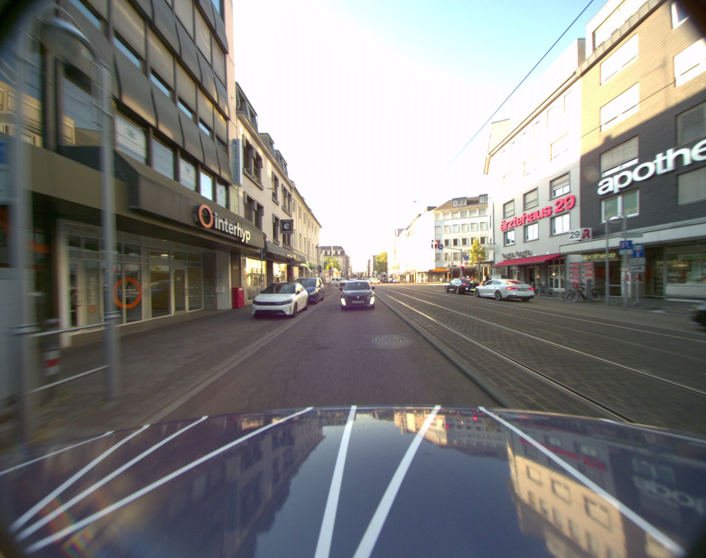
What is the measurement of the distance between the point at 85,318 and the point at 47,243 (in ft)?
10.5

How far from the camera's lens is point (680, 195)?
1248 cm

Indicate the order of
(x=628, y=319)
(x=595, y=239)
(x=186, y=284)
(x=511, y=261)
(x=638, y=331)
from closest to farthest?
(x=638, y=331) < (x=628, y=319) < (x=186, y=284) < (x=595, y=239) < (x=511, y=261)

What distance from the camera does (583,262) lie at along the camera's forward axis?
18091mm

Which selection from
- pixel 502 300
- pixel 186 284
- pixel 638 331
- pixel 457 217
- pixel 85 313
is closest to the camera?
pixel 638 331

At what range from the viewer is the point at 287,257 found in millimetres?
18591

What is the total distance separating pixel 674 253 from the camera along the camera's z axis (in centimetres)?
1538

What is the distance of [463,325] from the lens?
7.90 metres

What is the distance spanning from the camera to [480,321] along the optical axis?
859 centimetres

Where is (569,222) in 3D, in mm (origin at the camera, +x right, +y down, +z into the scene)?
(16900, -4676, 19494)

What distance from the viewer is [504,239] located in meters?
27.5

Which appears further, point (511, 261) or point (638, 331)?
point (511, 261)

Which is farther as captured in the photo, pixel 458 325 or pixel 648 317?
pixel 648 317

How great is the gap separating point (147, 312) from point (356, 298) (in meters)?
8.67

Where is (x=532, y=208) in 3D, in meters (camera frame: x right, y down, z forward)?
(16.58, -6.80, 23.02)

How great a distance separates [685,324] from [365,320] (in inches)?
416

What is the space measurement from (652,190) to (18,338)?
933 inches

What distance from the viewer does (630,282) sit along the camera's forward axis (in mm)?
14923

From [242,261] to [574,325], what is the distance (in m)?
15.1

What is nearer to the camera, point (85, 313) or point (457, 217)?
point (85, 313)

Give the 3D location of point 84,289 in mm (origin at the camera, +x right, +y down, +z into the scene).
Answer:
(-8135, 222, 7480)

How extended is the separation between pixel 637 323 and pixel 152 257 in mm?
19788

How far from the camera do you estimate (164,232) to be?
6.70 metres
